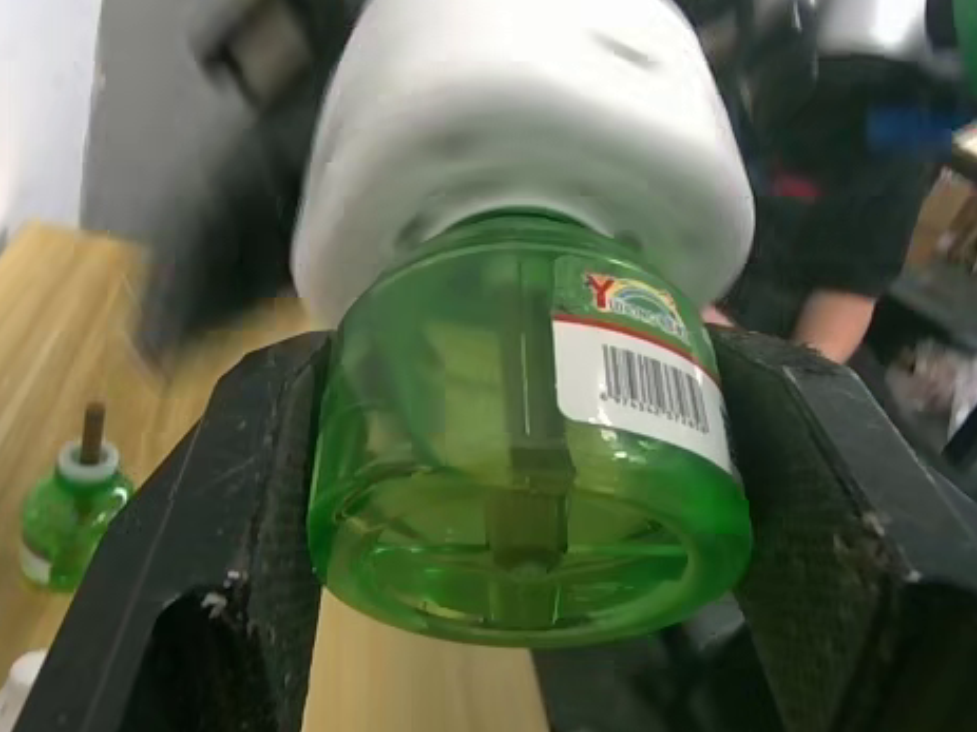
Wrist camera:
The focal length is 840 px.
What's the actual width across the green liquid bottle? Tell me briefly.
I'd estimate 1.4 inches.

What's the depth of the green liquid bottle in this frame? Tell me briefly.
2.5 inches from the camera.

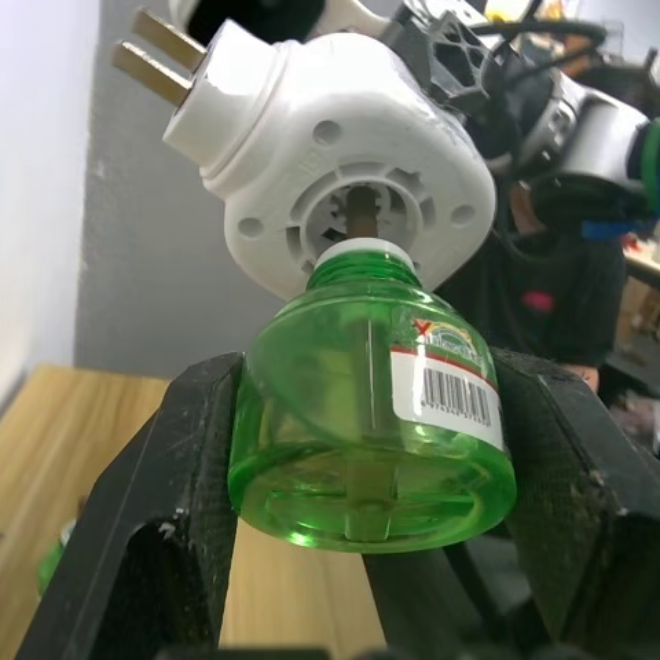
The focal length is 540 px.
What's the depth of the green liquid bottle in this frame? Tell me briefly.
2.7 inches from the camera.

